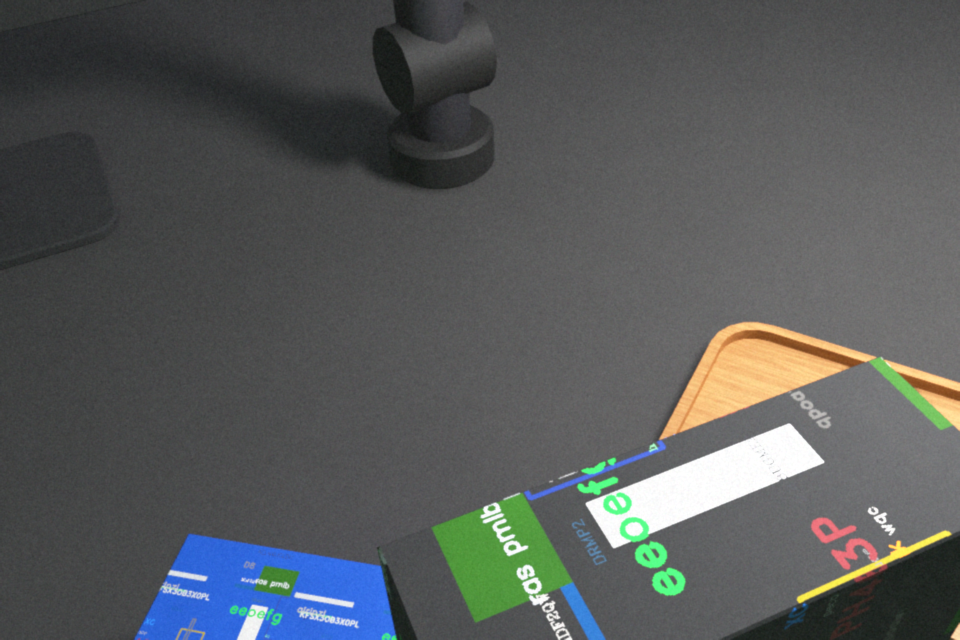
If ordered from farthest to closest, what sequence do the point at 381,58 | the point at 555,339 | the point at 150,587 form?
the point at 381,58 > the point at 555,339 > the point at 150,587

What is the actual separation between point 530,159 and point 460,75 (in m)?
0.111

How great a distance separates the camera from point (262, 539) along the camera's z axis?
1.684ft

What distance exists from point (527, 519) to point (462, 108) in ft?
1.724

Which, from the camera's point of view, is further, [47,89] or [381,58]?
[47,89]

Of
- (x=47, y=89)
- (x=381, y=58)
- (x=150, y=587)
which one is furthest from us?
(x=47, y=89)

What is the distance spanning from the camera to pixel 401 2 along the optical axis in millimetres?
671

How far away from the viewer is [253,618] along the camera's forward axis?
39.6cm

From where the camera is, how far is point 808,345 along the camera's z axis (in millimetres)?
591

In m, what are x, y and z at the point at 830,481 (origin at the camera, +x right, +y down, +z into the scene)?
(0.099, 0.046, 0.260)

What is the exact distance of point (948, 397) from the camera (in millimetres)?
563

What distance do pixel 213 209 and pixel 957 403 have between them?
557 millimetres

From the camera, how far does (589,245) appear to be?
691 millimetres

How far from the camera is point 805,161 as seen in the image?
2.494ft

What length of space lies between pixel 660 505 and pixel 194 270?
0.515m

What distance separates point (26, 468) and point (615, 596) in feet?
1.462

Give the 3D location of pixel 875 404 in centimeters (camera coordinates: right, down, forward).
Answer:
(12.0, 2.6, 28.0)

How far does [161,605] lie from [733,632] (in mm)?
270

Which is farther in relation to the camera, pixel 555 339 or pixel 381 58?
pixel 381 58

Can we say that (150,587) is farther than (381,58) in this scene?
No

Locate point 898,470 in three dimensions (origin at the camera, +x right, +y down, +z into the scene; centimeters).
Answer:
(11.9, 4.3, 26.2)

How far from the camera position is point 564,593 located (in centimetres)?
23.8

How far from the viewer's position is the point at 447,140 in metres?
0.740
